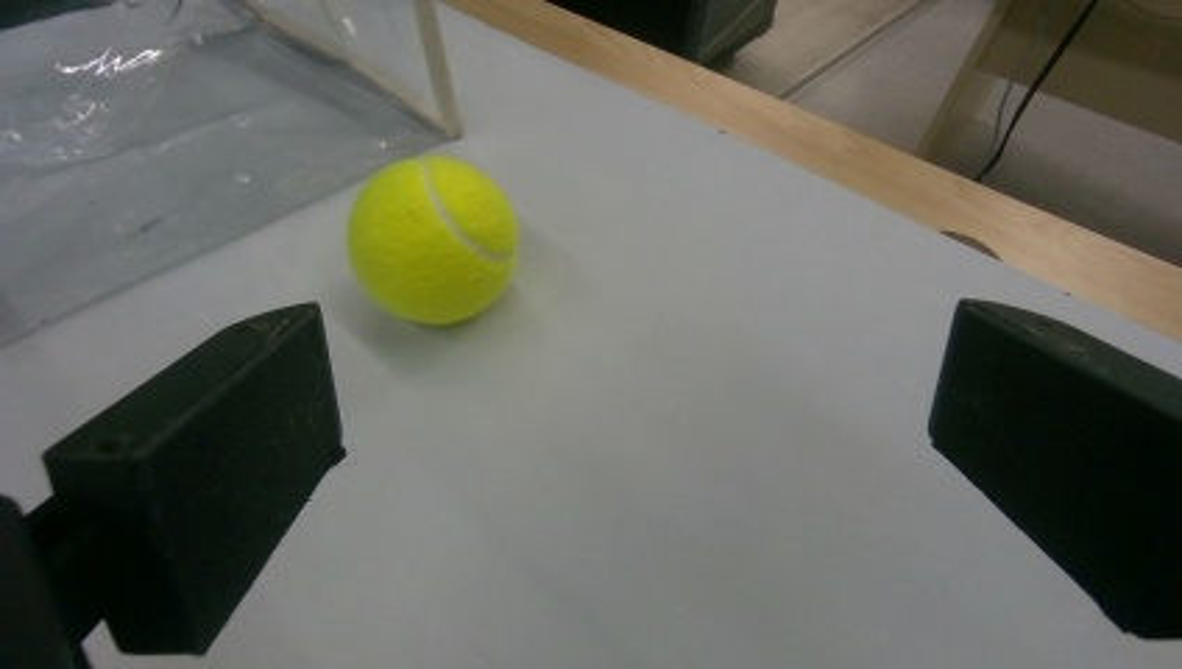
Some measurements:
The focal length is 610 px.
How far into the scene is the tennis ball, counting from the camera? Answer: 218mm.
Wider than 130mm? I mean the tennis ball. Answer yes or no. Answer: No.
